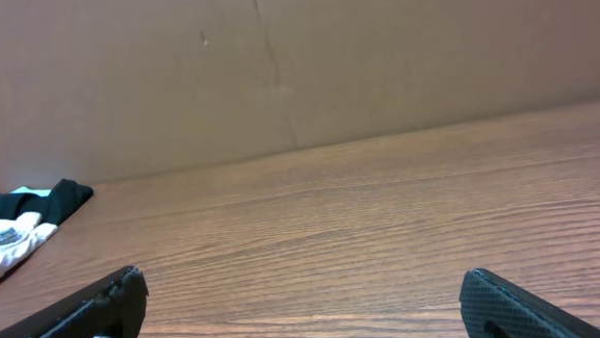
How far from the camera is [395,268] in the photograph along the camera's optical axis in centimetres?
33.5

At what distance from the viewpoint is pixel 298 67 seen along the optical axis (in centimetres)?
56.2

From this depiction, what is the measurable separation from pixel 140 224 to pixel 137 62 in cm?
27.7

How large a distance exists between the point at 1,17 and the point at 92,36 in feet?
0.500

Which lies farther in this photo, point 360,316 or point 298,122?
point 298,122

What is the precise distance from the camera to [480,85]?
21.91 inches

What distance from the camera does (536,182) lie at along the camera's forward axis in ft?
1.308

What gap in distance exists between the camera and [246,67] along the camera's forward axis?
1.865 feet

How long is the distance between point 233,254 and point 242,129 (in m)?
0.284

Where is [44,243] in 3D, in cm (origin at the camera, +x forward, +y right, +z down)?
(55.5, -42.1, 12.3)

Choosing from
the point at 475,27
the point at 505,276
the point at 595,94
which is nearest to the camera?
the point at 505,276

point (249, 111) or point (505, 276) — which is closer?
point (505, 276)

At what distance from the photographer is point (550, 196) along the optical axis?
37.3cm

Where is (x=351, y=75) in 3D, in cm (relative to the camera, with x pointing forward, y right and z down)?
(56.3, 8.8, -15.8)

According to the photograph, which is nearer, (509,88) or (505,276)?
(505,276)

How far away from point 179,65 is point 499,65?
1.747 feet

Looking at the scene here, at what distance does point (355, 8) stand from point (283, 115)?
0.706 feet

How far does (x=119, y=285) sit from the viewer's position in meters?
0.083

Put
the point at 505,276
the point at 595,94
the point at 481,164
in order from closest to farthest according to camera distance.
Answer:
the point at 505,276, the point at 481,164, the point at 595,94

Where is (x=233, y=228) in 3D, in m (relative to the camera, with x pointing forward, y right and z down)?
(0.465, -0.091, 0.081)

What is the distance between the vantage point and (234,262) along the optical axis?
402 millimetres

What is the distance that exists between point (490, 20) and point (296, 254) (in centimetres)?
45.1

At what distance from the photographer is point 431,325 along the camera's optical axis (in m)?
0.274
